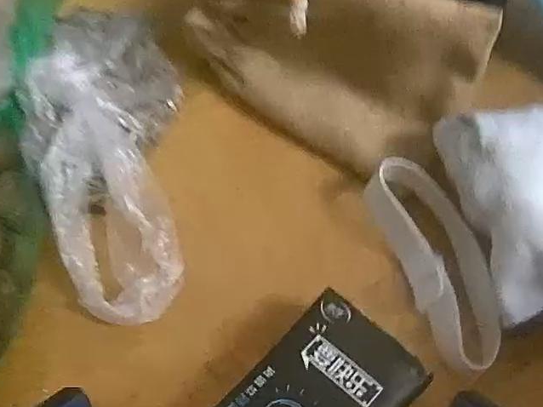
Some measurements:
The distance from the white strap at (434, 295) to the tan pouch at (353, 56) is 9.9 centimetres.
The span of the white strap at (434, 295) from edge to edge is 3.0 centimetres.
In real life, the white strap at (434, 295) is about 8.7 centimetres long.
